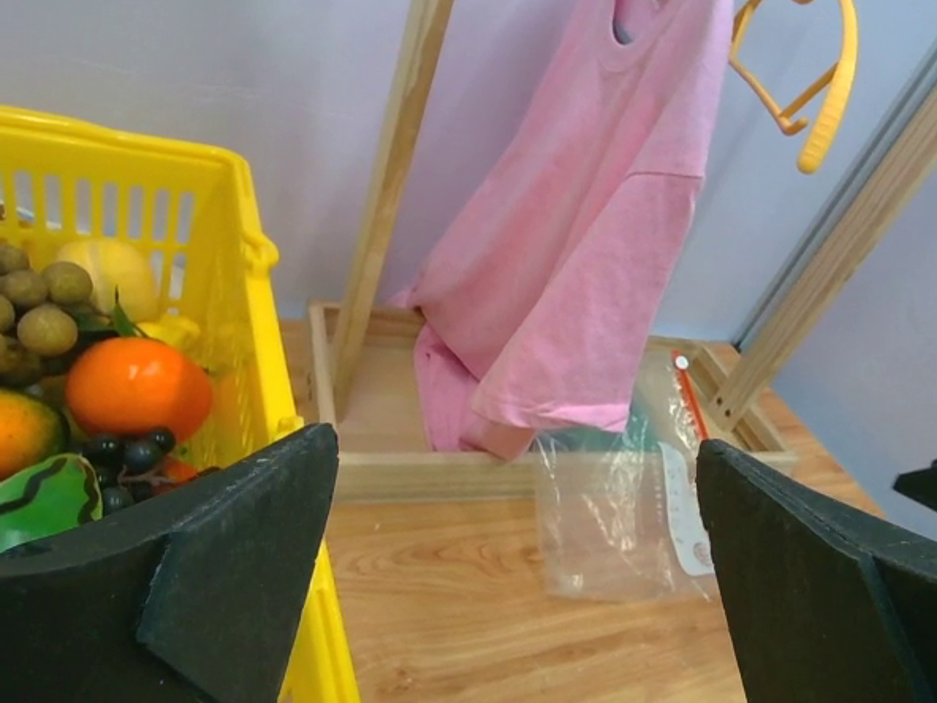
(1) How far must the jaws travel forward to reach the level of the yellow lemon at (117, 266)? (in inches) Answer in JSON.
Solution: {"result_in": 9.2}
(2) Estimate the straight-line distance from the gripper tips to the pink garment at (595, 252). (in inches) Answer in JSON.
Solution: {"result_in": 9.2}
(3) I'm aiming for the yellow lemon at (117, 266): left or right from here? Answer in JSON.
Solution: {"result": "left"}
